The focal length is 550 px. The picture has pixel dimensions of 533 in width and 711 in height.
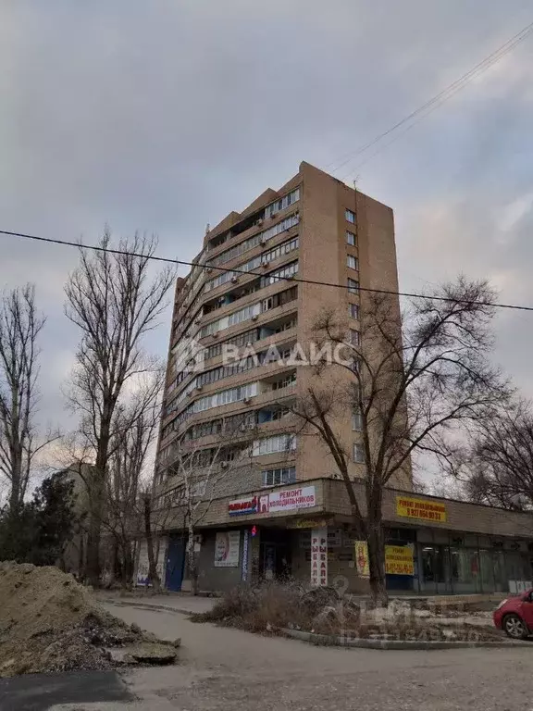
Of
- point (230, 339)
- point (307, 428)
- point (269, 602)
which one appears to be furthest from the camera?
point (230, 339)

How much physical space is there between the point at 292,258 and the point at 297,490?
891 inches

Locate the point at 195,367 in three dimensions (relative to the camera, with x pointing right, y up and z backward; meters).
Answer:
(-6.11, -1.00, -47.84)

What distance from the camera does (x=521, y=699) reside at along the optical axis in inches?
260

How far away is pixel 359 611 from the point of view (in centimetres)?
1312

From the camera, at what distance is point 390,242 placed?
49656mm

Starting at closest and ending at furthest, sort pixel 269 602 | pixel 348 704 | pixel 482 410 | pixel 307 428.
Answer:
pixel 348 704 → pixel 269 602 → pixel 482 410 → pixel 307 428

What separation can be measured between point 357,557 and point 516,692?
37.2ft

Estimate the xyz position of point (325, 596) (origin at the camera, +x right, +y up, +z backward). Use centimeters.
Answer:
(140, -576, -1324)

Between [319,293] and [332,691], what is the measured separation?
36.3 metres

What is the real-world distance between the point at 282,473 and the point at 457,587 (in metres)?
12.3

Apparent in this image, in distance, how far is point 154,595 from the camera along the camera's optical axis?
26641 mm

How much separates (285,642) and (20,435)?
23.4 m

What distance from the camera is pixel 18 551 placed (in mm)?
22109

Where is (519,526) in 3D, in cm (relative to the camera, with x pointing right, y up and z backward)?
(1542, -1040, -3378)

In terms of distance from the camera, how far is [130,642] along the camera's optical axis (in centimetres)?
948

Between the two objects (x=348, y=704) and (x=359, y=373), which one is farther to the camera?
(x=359, y=373)

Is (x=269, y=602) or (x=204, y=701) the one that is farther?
(x=269, y=602)

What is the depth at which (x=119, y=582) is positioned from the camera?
122ft

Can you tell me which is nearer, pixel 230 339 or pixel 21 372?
pixel 21 372

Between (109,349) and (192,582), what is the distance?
43.6 ft

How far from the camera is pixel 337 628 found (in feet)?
37.3

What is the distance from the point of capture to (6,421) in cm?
2942
